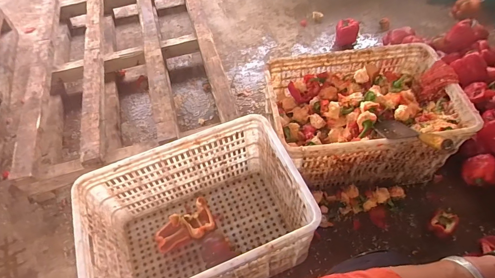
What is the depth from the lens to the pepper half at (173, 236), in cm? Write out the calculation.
Edge pixels: (155, 242), (187, 227)
Real size across the line of sight ≈ 10.8 cm
Apparent size = √((187 − 155)² + (242 − 227)²) = 35 px
Focal length ≈ 310 px
Depth = focal length × real size ÷ apparent size = 310 × 10.8 ÷ 35 = 95.7 cm
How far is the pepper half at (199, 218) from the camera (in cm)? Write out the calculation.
Edge pixels: (196, 198), (213, 231)
Real size across the line of sight ≈ 11.6 cm
Apparent size = √((213 − 196)² + (231 − 198)²) = 37 px
Depth = focal length × real size ÷ apparent size = 310 × 11.6 ÷ 37 = 97.2 cm
